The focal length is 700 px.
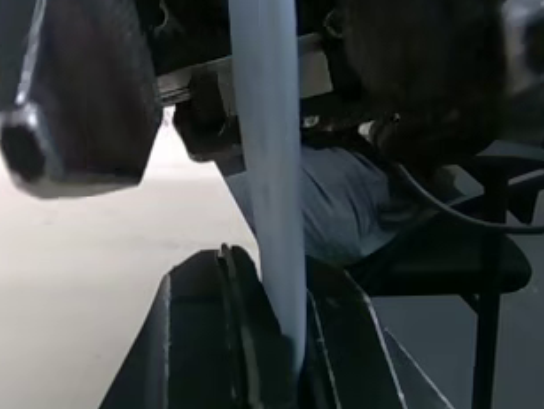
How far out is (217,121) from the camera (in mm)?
137

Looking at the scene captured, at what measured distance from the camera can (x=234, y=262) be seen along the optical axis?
0.257ft

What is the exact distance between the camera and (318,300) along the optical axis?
0.074 meters

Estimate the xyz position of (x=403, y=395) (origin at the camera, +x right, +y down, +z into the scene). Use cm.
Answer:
(1.2, 1.8, 6.6)

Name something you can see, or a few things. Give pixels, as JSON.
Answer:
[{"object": "pale blue-grey strap", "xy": [257, 66]}]

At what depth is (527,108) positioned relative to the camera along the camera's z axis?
0.073 metres

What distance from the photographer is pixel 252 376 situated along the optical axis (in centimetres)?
6.4

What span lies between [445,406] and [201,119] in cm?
8.5

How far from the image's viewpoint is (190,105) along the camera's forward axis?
0.450 ft

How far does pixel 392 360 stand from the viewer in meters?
0.069

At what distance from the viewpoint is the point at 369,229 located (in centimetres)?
113.6

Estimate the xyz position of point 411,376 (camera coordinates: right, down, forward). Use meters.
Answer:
(0.013, 0.017, 0.068)
